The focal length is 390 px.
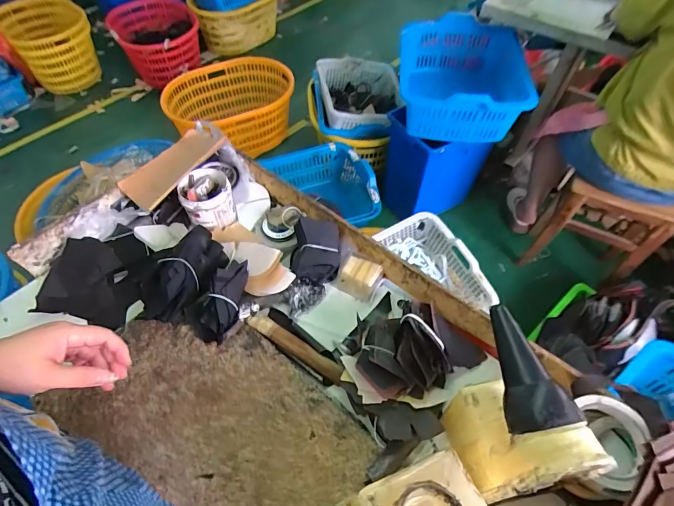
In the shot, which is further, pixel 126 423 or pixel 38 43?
pixel 38 43

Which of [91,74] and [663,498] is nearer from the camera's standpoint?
[663,498]

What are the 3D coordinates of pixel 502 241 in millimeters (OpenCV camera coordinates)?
(685, -48, 1667)

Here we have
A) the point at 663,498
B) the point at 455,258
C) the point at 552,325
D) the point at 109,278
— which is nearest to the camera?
the point at 663,498

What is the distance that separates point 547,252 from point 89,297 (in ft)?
5.233

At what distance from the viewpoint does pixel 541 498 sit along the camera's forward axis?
0.522 metres

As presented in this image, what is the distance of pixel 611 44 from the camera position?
1204 millimetres

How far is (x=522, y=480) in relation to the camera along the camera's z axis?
0.390 m

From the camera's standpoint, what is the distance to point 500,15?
53.55 inches

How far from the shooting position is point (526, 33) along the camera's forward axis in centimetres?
156.1

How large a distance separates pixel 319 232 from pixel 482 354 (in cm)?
33.0

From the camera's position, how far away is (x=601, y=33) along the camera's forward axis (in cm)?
120.0

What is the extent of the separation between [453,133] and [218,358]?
103.3cm

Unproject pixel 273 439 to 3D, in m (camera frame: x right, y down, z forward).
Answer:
(-0.088, 0.253, 0.526)

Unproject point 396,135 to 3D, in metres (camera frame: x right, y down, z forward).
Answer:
(0.226, -0.458, 1.530)

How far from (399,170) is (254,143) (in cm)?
75.9

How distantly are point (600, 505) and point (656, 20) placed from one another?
101.1 cm

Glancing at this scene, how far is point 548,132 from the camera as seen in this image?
54.78 inches

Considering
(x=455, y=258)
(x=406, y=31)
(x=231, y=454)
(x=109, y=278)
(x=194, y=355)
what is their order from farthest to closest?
1. (x=406, y=31)
2. (x=455, y=258)
3. (x=109, y=278)
4. (x=194, y=355)
5. (x=231, y=454)

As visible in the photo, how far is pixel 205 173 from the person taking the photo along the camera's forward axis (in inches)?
29.93

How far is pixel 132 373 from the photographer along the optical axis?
0.574m

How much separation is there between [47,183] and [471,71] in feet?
5.458
